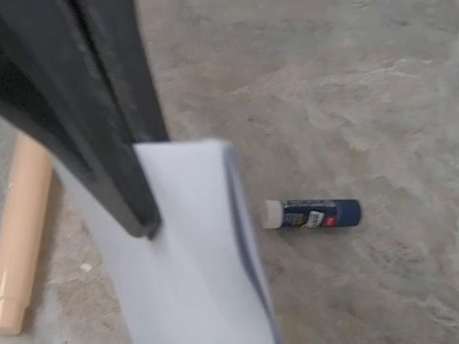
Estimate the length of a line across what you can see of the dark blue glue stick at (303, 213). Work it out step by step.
True span ≈ 9.9 cm
Endpoints: (264, 215), (361, 212)
Apparent span = √((361 - 264)² + (215 - 212)²) = 97 px
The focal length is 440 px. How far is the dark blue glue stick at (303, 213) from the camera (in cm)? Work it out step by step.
Distance = focal length · true span / apparent span = 440 · 9.9 / 97 = 44.9 cm
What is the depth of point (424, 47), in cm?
61.9
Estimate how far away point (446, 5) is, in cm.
67.7
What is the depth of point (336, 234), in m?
0.452
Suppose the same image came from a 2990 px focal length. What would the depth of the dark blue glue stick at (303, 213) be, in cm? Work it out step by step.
Distance = focal length · true span / apparent span = 2990 · 9.9 / 97 = 305.2 cm
